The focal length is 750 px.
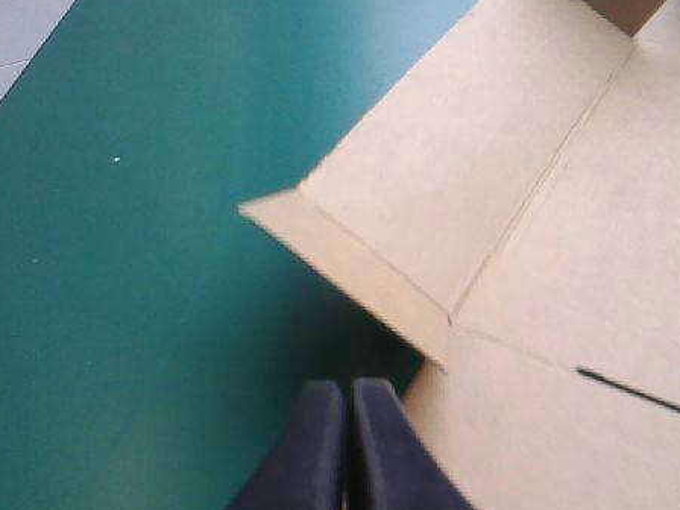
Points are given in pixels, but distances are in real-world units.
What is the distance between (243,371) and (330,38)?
332 mm

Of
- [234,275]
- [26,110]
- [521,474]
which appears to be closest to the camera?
[521,474]

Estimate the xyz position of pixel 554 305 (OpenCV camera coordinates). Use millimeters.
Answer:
(87, 21, 306)

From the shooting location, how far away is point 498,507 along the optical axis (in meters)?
0.256

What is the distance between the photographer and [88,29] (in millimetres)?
641

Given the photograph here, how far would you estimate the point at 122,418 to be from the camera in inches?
13.15

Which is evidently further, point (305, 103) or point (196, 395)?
point (305, 103)

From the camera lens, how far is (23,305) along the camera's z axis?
1.291 feet

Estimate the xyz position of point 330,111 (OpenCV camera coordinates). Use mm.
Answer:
(-7, -98, 509)

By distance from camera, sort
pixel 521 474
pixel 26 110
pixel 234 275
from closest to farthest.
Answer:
1. pixel 521 474
2. pixel 234 275
3. pixel 26 110

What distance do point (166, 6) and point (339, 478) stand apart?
64.3 cm

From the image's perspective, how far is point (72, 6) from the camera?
67.8cm

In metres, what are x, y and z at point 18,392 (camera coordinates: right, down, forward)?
(-0.148, 0.063, 0.350)

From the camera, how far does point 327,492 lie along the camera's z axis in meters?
0.085

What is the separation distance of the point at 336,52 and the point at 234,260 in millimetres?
236

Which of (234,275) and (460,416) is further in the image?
(234,275)

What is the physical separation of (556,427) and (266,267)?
0.181 meters

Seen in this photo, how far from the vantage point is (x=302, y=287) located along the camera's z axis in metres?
0.385

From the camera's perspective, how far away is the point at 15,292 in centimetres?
40.2

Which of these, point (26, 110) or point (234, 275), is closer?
point (234, 275)

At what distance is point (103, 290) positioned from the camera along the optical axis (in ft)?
1.303

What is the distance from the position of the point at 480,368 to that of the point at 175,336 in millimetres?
155

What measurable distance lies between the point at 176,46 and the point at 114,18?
0.091 m
